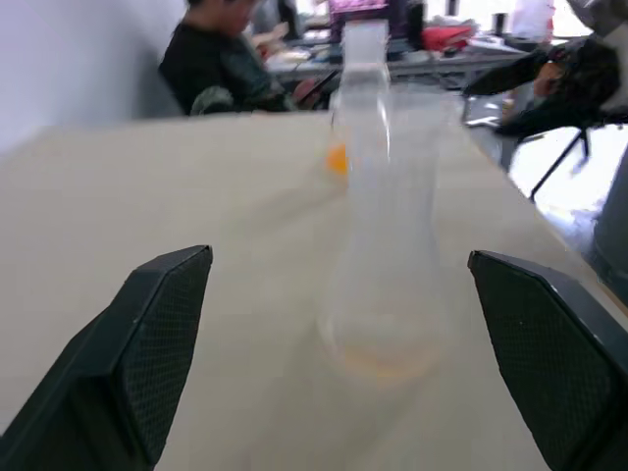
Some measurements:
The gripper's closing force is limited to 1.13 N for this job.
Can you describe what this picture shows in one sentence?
A blurry, translucent object stands on a light-coloured table between two dark gripper fingers, with people and a cluttered desk in the background.
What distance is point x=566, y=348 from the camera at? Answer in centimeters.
6.5 cm
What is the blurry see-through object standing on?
It is standing on a pale tabletop.
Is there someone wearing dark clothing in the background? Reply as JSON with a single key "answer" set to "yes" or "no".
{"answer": "yes"}
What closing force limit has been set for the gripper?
The gripper's closing force is limited to 1.13 N.
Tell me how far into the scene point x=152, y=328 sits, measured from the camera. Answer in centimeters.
6.6 cm
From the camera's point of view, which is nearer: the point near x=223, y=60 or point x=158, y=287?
point x=158, y=287
